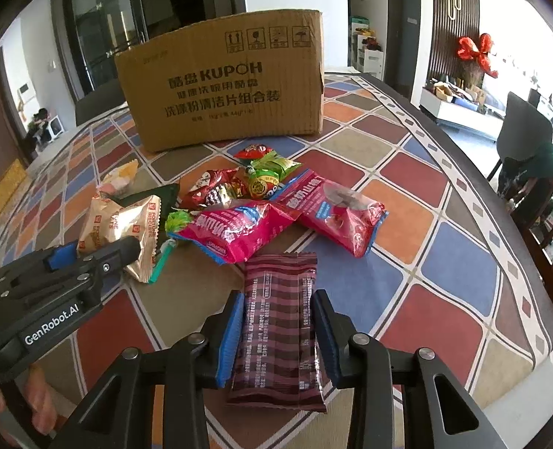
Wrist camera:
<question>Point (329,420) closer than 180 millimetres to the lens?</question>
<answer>yes</answer>
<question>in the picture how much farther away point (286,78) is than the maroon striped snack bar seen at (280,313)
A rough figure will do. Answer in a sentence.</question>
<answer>Point (286,78) sits deeper in the scene than the maroon striped snack bar seen at (280,313), by 87 millimetres.</answer>
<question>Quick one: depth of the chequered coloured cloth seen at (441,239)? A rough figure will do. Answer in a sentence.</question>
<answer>The distance between the lens and the chequered coloured cloth seen at (441,239) is 149 millimetres.</answer>
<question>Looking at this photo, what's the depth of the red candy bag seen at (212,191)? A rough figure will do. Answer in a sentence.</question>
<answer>The red candy bag seen at (212,191) has a depth from the camera of 170 millimetres.</answer>
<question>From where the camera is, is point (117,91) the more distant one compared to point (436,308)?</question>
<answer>yes</answer>
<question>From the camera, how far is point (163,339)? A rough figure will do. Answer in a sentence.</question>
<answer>Point (163,339) is at a depth of 117 millimetres.</answer>
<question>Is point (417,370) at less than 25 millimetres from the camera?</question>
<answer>no</answer>
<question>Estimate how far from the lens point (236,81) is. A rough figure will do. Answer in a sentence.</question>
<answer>The distance between the camera and point (236,81) comes out to 200 millimetres.</answer>
